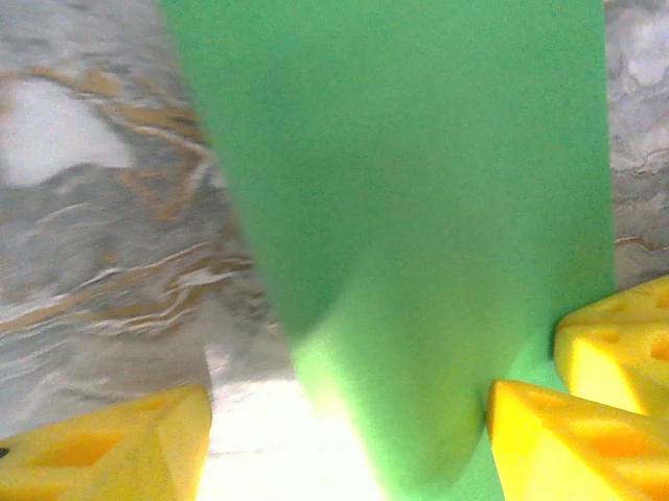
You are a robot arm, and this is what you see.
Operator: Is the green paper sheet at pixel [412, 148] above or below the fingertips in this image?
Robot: above
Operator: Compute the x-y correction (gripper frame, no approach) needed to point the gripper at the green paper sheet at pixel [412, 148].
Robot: right: 0.5 in and up: 2.1 in
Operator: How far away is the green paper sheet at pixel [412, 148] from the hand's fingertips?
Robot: around 2.3 in
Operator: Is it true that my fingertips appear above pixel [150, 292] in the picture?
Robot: no
